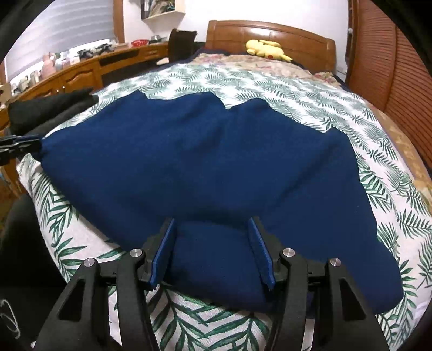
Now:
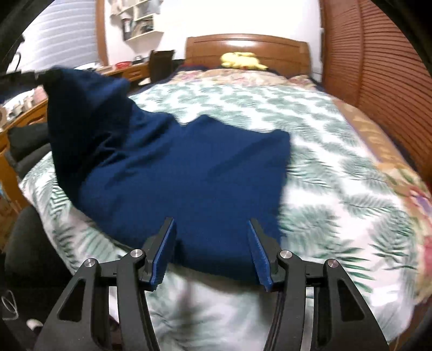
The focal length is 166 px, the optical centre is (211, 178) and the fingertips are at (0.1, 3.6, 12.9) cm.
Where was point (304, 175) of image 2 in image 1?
[365, 185]
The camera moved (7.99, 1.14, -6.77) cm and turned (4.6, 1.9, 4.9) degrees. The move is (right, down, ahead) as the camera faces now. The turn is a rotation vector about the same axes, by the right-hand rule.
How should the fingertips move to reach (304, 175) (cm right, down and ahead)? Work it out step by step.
Same point in image 1: (365, 185)
Lens distortion: too large to triangulate
Depth by eye ≈ 25.4 cm
Right of the camera ≈ 16.0 cm
Down from the camera ≈ -0.6 cm
From the fingertips = (right, down, depth) - fingertips = (16.0, -0.6, 25.4) - (0.1, 3.6, 12.9) = (15.9, -4.2, 12.5) cm
Between the fingers? no
